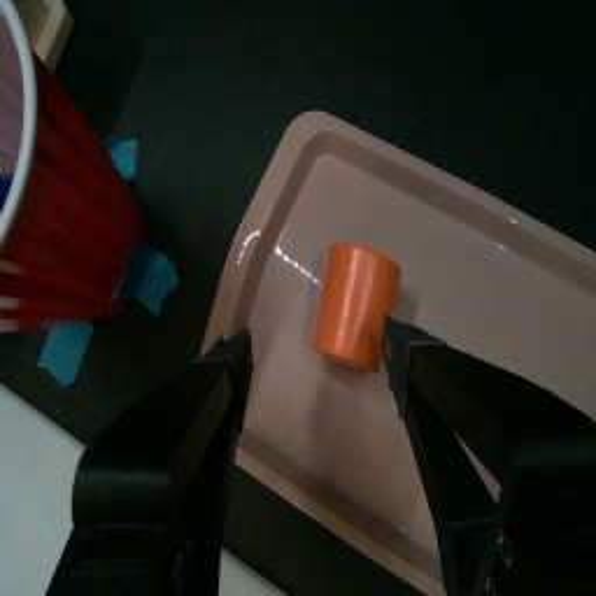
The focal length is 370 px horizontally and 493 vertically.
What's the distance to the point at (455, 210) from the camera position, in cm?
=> Approximately 20.8 centimetres.
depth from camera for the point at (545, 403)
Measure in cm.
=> 8.0 centimetres.
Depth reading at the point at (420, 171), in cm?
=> Maybe 20.4 centimetres.
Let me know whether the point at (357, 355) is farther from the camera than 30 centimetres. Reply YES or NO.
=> NO.
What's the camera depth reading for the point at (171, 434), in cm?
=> Roughly 7.8 centimetres.
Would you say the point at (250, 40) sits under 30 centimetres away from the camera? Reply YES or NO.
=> YES.
